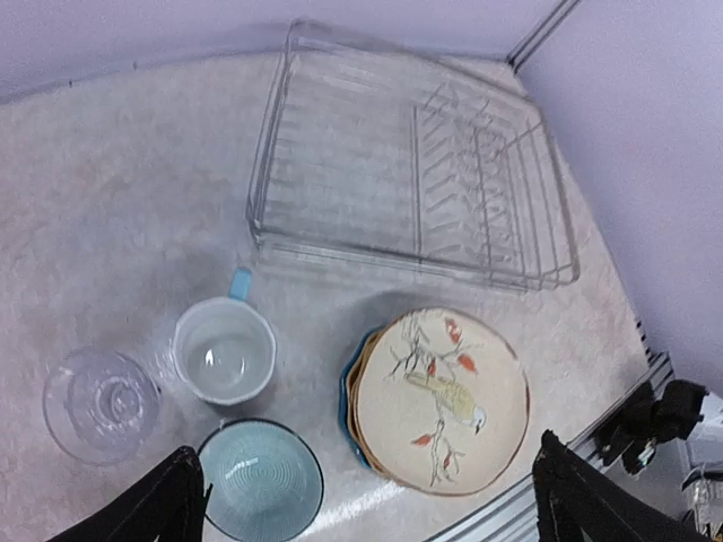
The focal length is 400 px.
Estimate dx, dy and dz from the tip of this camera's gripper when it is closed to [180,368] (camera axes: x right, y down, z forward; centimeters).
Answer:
(-14.1, 2.3, 18.4)

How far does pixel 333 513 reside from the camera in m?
0.38

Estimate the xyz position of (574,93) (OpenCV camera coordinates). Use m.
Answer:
(0.457, -0.386, 0.719)

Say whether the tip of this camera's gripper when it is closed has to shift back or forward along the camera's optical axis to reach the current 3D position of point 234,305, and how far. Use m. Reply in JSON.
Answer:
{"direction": "forward", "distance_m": 0.215}

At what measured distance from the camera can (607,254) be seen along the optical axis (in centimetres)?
66.9

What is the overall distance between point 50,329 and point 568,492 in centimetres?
46.1

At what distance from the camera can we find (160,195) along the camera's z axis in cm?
42.3

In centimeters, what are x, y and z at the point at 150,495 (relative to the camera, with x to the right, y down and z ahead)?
(-4.5, 4.8, 6.8)

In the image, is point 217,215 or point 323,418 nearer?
point 323,418

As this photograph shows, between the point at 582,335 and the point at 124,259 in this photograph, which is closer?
the point at 124,259

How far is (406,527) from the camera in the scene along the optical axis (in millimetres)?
393

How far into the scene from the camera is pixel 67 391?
31.9 cm

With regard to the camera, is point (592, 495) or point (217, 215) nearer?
point (592, 495)

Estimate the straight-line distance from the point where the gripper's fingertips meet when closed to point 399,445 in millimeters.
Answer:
299

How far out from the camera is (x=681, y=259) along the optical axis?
0.59m

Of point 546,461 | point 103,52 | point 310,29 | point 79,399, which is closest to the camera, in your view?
point 546,461

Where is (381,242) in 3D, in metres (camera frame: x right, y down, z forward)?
(0.023, -0.037, 0.500)

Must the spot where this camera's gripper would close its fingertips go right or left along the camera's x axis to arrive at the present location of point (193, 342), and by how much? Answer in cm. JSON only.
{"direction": "left", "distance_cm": 15.3}

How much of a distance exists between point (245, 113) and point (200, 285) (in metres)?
0.25

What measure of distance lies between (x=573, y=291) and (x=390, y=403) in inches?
15.69

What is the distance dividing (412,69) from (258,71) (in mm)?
274

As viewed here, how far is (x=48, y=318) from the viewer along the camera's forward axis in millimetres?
335

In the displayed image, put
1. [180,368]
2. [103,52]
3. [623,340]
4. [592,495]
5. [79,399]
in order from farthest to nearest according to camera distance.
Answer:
[623,340], [103,52], [79,399], [180,368], [592,495]

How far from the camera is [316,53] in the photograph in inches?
22.73

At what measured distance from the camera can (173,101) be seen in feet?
1.53

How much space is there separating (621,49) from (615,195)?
30.6 cm

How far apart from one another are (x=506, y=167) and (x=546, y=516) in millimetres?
630
